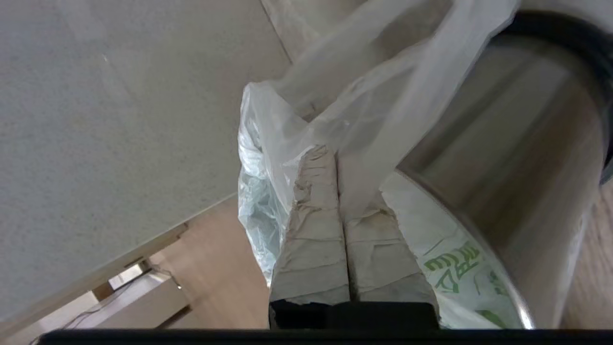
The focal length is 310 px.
Which is at less depth: the surface at <21, 297> or the surface at <136, 122>? Tell me briefly. Answer: The surface at <21, 297> is closest.
Tell me the distance from the camera to the surface at <28, 28>. Give it in centimeters. Tell me briefly. Answer: Depth: 36.9 cm.
I'd like the distance from the camera to the surface at <163, 42>. Give it in centimeters. Tell me briefly. Answer: Looks like 45.7 cm.
Say which is more distant from the camera: the surface at <129, 95> or the surface at <67, 260>. Tell me briefly. Answer: It would be the surface at <129, 95>.
Judge whether the surface at <41, 95> lies more than 50 cm away from the camera. Answer: nope
How distant is the surface at <28, 28> from the surface at <21, 297> (centimeters)? Tell me briefly. Answer: Approximately 31.0 cm.
